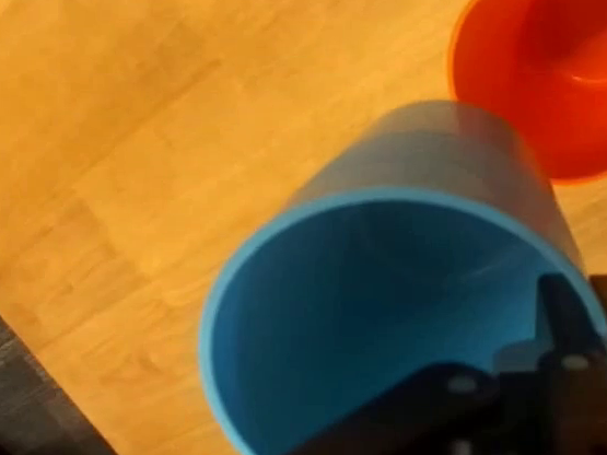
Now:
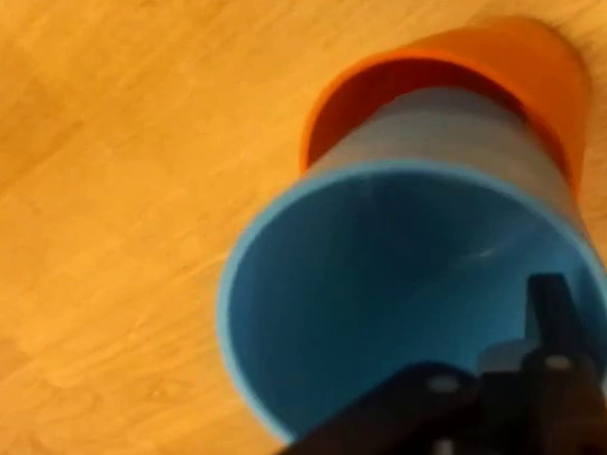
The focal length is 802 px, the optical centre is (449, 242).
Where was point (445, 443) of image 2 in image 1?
on the gripper
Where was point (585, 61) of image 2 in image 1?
out of view
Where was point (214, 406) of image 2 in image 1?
hidden
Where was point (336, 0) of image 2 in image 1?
out of view
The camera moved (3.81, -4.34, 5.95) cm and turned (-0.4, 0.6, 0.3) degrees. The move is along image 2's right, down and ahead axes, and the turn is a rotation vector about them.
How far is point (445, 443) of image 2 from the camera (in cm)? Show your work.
Match in image 1: it moves with the camera, so can't triangulate
Depth: about 11.3 cm
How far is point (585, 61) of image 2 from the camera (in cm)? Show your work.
Match in image 1: out of view, so can't triangulate
Depth: about 26.7 cm
